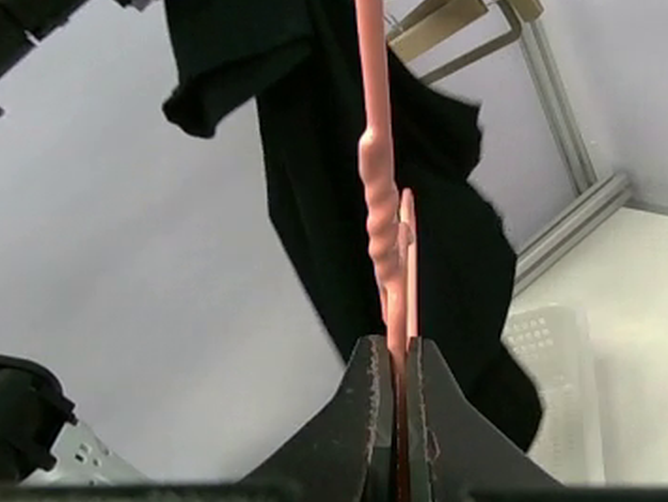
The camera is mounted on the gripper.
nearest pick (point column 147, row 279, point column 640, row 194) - Point column 147, row 279
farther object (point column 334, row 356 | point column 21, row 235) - Point column 334, row 356
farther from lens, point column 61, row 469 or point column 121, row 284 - Point column 121, row 284
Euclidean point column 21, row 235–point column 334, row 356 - 0.419 metres
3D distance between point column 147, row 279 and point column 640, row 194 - 0.736 metres
